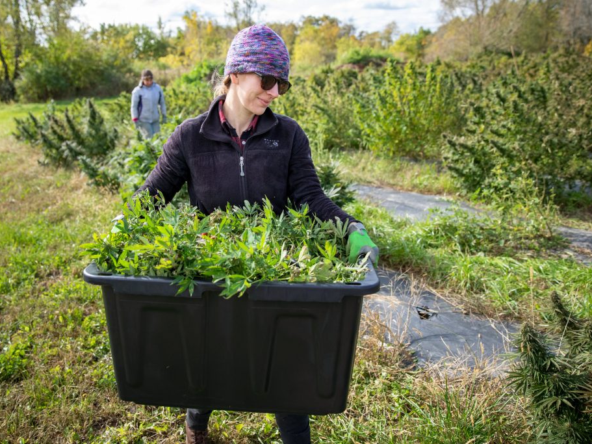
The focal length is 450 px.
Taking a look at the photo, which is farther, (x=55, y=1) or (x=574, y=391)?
(x=55, y=1)

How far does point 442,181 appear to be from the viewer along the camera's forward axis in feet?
20.8

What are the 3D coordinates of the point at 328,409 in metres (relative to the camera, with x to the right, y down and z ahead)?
(0.10, 0.56, 1.34)

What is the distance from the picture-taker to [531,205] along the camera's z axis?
4.53m

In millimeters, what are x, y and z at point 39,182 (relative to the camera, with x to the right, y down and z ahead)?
(-4009, -621, 7067)

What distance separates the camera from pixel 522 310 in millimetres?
3033

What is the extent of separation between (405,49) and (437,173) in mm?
36554

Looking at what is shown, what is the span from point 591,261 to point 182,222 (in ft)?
12.5

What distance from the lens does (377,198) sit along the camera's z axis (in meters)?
5.74

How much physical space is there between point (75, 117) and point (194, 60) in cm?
2556

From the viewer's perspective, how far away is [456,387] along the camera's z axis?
7.46ft

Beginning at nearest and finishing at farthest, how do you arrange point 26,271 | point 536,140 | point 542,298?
point 542,298
point 26,271
point 536,140

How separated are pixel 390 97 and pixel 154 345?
279 inches

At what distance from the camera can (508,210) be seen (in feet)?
15.2

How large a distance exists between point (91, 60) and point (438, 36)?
27302mm

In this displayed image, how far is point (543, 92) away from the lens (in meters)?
5.62

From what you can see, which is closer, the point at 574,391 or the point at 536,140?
the point at 574,391

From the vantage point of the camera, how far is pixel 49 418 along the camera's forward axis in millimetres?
2203

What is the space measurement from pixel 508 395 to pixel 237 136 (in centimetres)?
176

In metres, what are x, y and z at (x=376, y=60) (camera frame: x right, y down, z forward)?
(4.98, -10.01, 27.82)

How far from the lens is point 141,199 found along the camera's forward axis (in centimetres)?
158

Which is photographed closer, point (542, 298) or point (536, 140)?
point (542, 298)

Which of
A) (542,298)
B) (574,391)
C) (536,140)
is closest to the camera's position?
(574,391)
